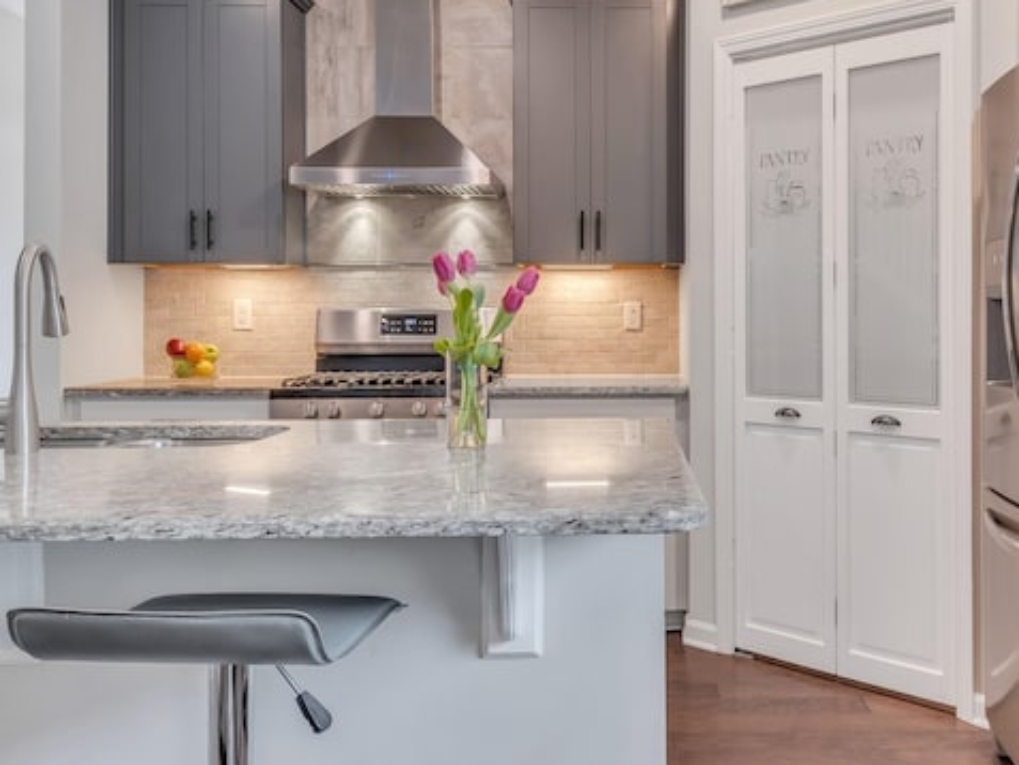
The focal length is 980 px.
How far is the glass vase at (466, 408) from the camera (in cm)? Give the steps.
Opposite edges: (468, 364), (463, 448)
Actual size ≈ 16.0 cm
Size in pixels = √((468 - 463)² + (448 - 364)²) = 84 px
Distance from the camera = focal length × actual size / size in pixels = 980 × 16.0 / 84 = 186.7 cm
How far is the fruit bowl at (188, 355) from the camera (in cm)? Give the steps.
Opposite edges: (166, 353), (218, 353)
Actual size ≈ 21.8 cm
Size in pixels = 218 - 166 = 52 px
Distance from the camera = focal length × actual size / size in pixels = 980 × 21.8 / 52 = 410.8 cm
